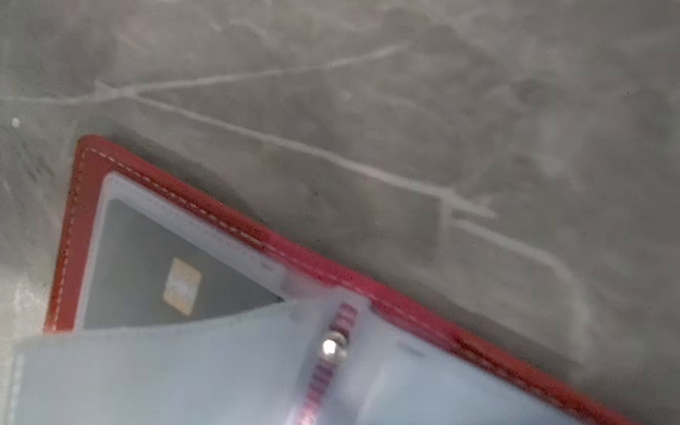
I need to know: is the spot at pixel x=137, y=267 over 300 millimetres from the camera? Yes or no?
no
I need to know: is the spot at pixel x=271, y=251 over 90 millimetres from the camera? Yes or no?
yes
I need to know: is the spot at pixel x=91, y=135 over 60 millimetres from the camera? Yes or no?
yes
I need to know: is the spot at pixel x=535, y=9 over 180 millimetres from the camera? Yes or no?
no
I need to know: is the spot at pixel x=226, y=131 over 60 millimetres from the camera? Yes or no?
yes
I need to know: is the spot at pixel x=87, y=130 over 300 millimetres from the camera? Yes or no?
no
